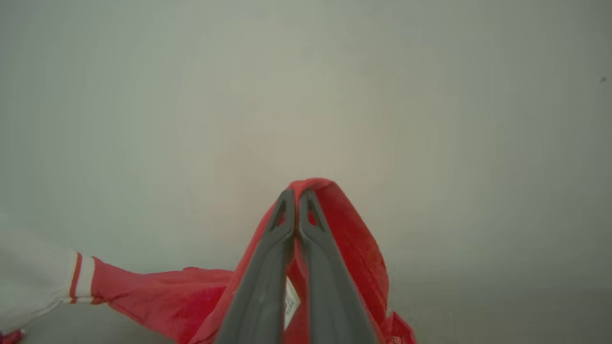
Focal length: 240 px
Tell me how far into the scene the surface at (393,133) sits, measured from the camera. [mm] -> 332 millimetres
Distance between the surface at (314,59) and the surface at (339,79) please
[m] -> 0.044 metres
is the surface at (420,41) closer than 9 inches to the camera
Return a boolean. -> False
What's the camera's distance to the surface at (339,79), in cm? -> 32.3 centimetres
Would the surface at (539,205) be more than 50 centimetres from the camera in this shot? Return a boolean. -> False
